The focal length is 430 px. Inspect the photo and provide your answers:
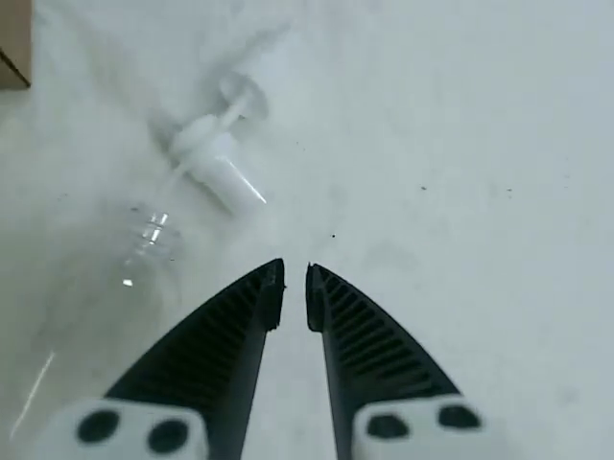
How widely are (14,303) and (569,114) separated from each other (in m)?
0.280

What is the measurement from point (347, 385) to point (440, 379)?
19 mm

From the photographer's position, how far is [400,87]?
22.0cm

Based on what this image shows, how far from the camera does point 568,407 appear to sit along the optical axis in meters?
0.207

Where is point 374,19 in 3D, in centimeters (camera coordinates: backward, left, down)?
(-22.4, -3.0, -10.9)

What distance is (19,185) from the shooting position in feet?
0.572

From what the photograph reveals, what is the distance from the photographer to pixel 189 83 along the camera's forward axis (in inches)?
7.74

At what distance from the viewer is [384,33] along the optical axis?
0.224 metres

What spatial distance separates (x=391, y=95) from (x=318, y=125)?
43mm

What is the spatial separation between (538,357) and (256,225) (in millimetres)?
148

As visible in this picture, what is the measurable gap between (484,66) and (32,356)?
0.817 ft

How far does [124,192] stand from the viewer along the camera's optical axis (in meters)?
0.182

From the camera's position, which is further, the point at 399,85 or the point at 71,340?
the point at 399,85

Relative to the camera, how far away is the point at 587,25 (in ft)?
0.834

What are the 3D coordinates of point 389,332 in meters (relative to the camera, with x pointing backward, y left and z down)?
(-0.106, -0.018, 0.025)

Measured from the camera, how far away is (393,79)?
0.220 m

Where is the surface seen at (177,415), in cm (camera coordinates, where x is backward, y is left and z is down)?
(-7.4, 2.4, 3.2)

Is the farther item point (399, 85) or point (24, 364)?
point (399, 85)

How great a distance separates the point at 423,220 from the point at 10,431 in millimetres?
189

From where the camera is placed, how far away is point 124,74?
19.2 cm
